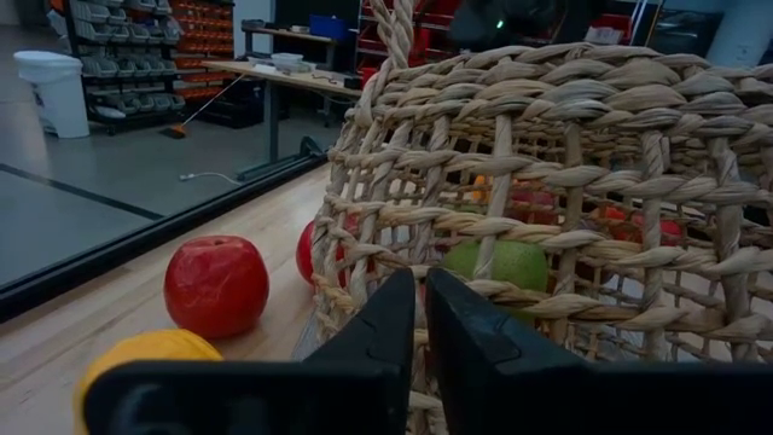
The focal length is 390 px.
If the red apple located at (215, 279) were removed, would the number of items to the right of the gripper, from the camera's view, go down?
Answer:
no
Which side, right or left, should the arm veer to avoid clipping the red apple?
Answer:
right
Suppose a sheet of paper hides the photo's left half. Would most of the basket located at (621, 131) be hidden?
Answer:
no
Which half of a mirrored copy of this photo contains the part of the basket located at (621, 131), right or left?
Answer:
left
